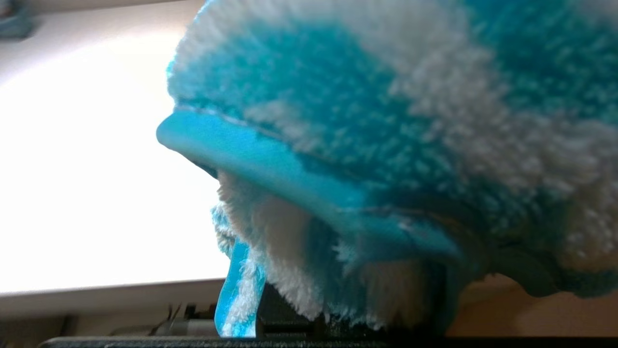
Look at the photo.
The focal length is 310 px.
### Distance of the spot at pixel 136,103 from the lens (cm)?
48.0 cm.

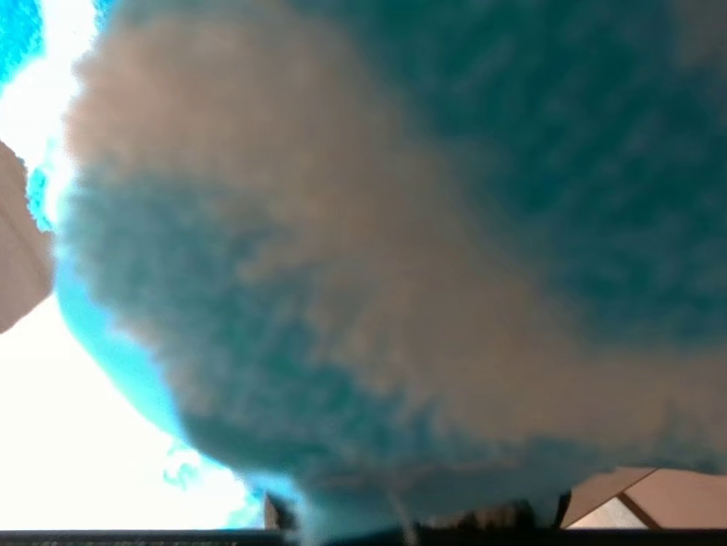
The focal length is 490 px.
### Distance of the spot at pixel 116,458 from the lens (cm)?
16.2 cm.

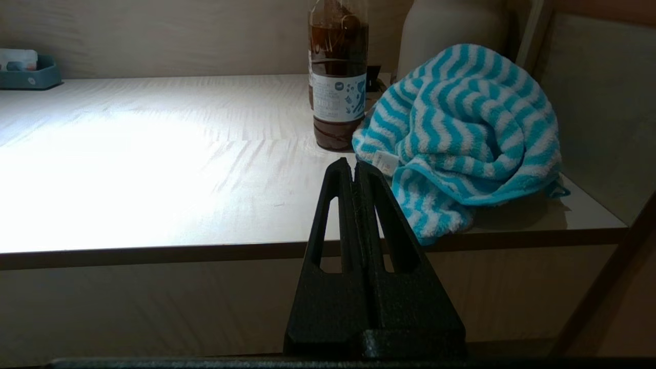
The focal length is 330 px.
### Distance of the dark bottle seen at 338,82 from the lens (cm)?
37.6 cm.

